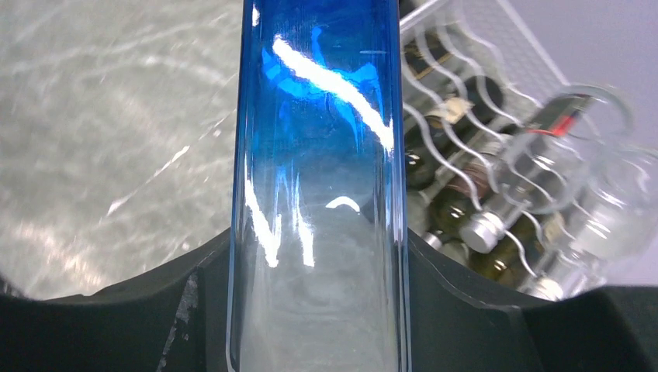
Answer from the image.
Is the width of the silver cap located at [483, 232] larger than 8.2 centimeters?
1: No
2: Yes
1
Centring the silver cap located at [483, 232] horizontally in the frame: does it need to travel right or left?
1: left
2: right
1
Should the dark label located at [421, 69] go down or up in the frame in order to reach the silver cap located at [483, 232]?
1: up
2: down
2
